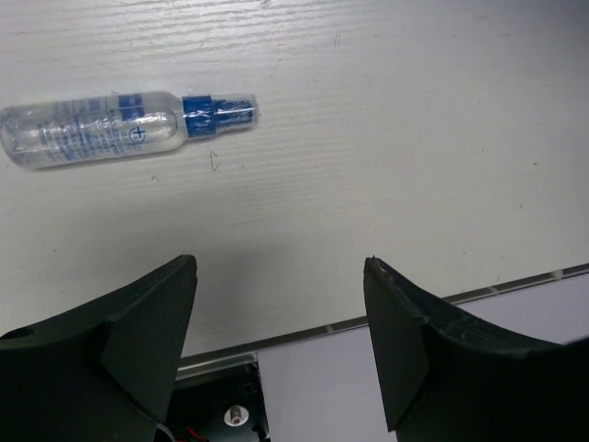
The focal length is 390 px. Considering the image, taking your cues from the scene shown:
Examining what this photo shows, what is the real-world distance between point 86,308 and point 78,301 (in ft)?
0.607

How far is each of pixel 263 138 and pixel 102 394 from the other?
0.628 ft

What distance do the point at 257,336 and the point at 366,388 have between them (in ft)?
0.365

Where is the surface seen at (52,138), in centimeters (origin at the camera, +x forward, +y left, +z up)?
(19.2, 12.2, 4.2)

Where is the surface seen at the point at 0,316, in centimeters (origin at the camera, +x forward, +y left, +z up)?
(24.2, 18.8, -6.1)

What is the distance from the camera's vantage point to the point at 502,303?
0.334 meters

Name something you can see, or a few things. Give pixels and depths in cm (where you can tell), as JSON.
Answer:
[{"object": "clear bluish pen", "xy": [124, 130]}, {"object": "white table", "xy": [427, 130], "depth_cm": 27.2}]

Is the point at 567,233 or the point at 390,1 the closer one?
the point at 390,1

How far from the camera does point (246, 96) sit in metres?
0.221

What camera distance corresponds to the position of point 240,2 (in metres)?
0.221

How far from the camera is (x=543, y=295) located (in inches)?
13.50

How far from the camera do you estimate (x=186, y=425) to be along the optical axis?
0.292 metres

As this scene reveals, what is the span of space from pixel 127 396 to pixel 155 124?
150mm

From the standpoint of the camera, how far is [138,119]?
0.656 feet

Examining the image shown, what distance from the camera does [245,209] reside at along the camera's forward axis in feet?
0.848

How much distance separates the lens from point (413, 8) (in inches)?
9.65

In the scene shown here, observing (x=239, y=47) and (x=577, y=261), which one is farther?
(x=577, y=261)

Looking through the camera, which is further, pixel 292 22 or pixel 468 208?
pixel 468 208
